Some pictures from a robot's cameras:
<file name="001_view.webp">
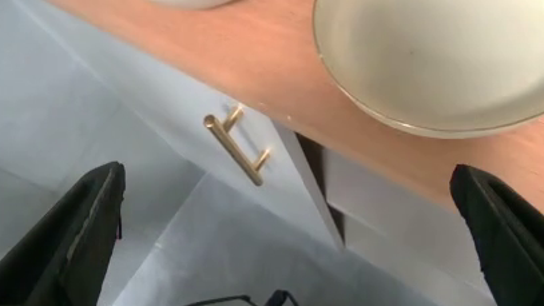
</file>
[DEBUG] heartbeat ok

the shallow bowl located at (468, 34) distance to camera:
24 centimeters
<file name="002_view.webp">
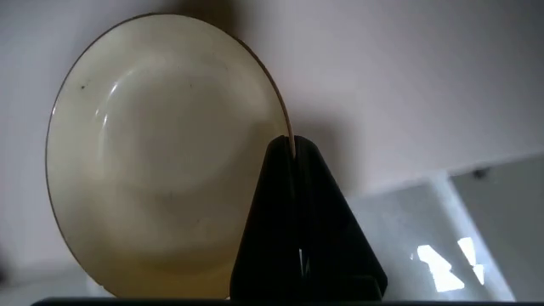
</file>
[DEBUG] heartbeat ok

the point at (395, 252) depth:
53 centimeters
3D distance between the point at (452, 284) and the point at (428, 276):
4 centimeters
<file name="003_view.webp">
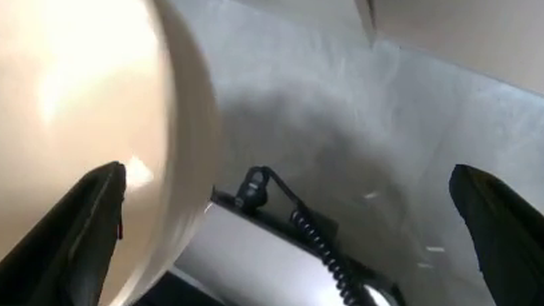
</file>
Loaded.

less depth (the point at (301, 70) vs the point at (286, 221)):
The point at (286, 221)
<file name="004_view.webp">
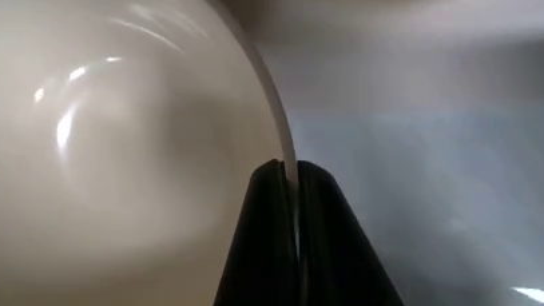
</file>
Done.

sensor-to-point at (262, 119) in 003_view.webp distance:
70 centimeters
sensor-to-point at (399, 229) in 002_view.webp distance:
53 centimeters
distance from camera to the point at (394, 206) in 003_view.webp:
64 centimeters
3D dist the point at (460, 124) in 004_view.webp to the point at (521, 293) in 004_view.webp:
23 centimeters
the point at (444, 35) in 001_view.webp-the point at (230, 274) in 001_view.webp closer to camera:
The point at (444, 35) in 001_view.webp
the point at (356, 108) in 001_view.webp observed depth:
25 centimeters
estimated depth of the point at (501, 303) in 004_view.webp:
57 centimeters
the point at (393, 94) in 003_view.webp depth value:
64 centimeters
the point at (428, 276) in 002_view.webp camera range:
52 centimeters
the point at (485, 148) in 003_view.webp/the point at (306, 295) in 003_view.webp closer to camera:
The point at (306, 295) in 003_view.webp
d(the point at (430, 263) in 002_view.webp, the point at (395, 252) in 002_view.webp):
6 centimeters
